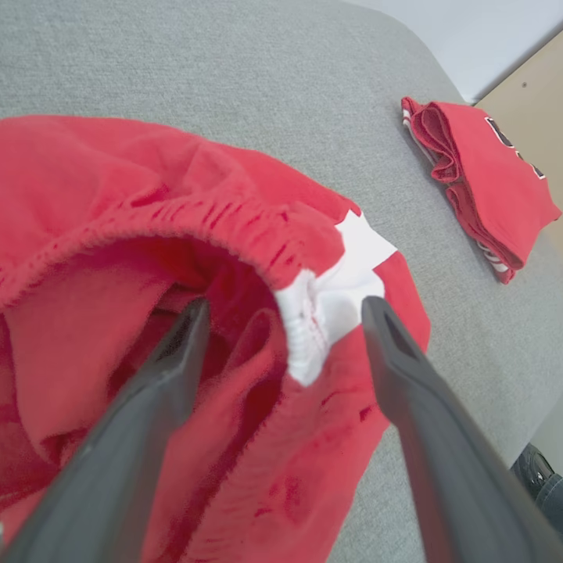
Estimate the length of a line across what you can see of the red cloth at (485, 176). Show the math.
Real size ≈ 15.9 cm
Edges: (433, 101), (533, 244)
Size in the image = √((533 - 433)² + (244 - 101)²) = 174 px
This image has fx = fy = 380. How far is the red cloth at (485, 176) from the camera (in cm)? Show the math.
Distance from the camera = focal length × real size / size in the image = 380 × 15.9 / 174 = 34.7 cm
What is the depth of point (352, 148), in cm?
29.3
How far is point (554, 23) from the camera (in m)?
0.951
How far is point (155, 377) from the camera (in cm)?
8.2
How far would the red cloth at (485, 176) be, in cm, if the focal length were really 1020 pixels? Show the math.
Distance from the camera = focal length × real size / size in the image = 1020 × 15.9 / 174 = 93.2 cm
